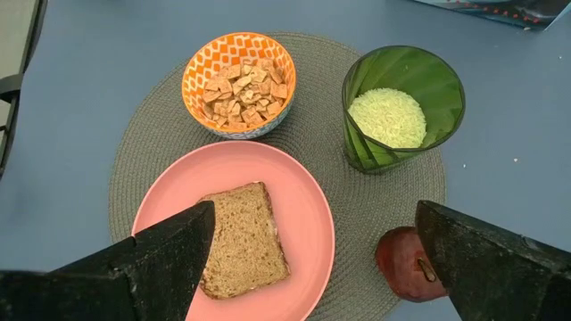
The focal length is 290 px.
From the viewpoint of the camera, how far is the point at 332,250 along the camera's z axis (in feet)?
0.853

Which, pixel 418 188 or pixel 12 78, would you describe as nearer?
pixel 418 188

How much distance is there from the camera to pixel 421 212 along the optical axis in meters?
0.104

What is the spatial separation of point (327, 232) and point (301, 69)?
200 mm

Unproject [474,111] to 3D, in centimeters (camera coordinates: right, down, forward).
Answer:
(21.3, -5.9, 32.4)

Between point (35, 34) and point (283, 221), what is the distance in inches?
17.65

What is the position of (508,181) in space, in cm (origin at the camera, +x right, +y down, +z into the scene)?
(23.1, 1.9, 29.8)

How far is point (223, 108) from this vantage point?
0.317 metres

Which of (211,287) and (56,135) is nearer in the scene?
(211,287)

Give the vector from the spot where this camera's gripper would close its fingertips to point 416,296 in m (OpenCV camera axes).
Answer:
(0.086, 0.081, 0.103)

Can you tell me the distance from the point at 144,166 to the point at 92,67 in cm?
17.2

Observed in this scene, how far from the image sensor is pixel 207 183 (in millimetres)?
307

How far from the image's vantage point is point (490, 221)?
0.287 meters

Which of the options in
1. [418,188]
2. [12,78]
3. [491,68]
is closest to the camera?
[418,188]

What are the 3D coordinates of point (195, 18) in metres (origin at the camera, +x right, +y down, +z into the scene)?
(-0.125, -0.199, 0.394)

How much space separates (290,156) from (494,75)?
0.850 feet

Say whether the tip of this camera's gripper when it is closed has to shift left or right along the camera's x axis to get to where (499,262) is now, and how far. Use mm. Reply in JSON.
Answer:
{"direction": "right", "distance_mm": 41}

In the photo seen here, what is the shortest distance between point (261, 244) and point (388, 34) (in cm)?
29.9

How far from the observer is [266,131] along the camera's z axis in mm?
296

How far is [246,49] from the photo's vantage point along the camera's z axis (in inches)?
12.75

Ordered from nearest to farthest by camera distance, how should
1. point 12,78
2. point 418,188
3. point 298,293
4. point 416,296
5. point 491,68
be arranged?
1. point 416,296
2. point 298,293
3. point 418,188
4. point 491,68
5. point 12,78

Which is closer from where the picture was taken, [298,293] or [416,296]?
[416,296]

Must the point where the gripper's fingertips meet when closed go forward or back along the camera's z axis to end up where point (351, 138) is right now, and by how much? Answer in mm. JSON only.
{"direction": "forward", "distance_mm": 128}

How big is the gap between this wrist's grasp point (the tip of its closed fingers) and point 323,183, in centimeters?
20.4

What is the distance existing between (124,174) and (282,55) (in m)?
0.225

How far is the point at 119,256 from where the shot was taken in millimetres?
63

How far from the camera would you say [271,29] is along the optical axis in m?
0.378
